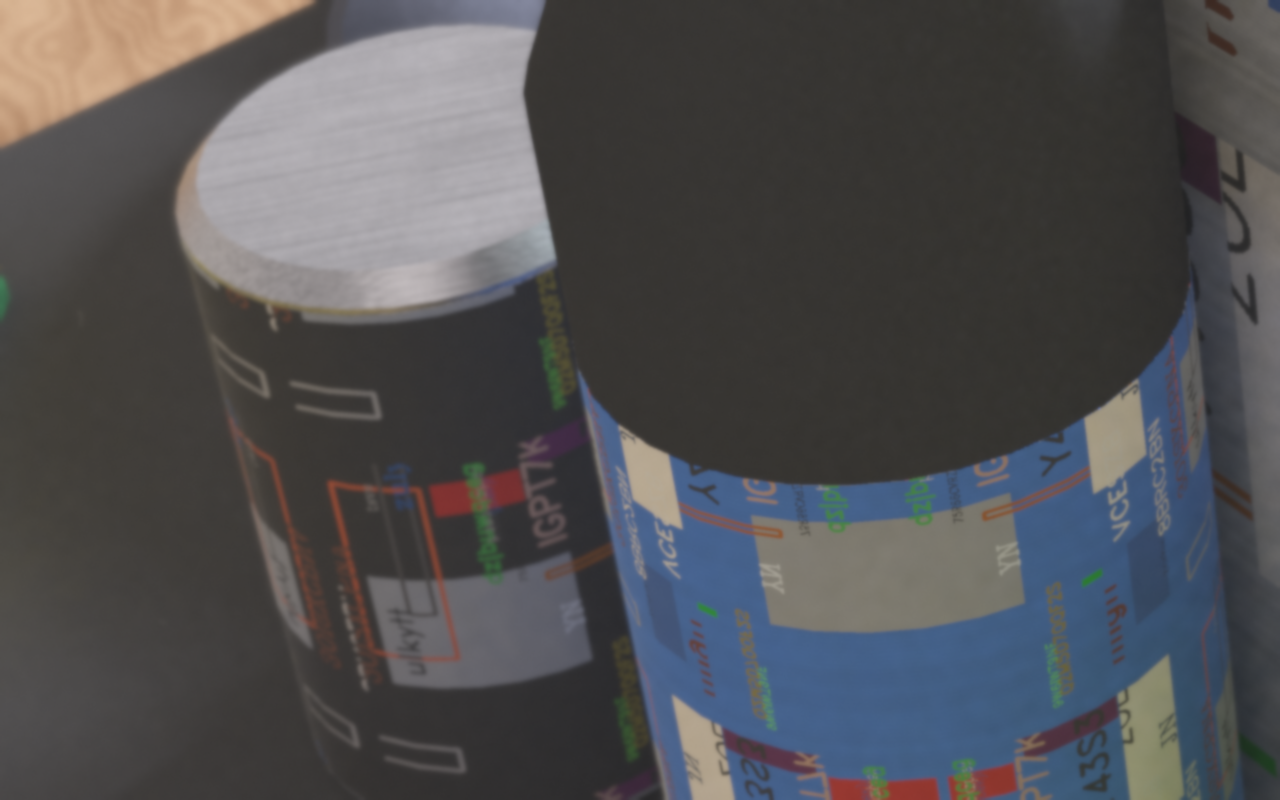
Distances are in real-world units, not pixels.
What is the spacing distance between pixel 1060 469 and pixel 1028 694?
0.104ft

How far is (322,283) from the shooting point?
24.79 inches

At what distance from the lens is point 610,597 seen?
2.183 ft

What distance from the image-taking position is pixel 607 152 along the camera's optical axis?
49.3 cm

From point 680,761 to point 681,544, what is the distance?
42mm

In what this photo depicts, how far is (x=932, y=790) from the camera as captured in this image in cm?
53.1

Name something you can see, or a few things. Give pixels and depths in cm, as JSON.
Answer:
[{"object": "can", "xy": [417, 424], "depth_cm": 63.9}]

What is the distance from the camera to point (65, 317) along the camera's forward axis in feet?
2.727

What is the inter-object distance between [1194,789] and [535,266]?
134 millimetres

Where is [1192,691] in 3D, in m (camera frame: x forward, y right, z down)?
(0.544, 0.069, 0.036)

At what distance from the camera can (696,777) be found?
1.807 ft

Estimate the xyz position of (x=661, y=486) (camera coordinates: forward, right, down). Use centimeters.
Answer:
(51.8, 0.3, 1.0)

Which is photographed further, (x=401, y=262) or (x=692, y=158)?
(x=401, y=262)

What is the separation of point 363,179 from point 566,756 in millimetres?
98

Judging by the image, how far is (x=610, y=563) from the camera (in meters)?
0.662

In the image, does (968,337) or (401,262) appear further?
(401,262)

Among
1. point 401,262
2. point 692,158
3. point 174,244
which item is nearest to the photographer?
point 692,158

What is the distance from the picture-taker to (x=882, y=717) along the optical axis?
0.524 m
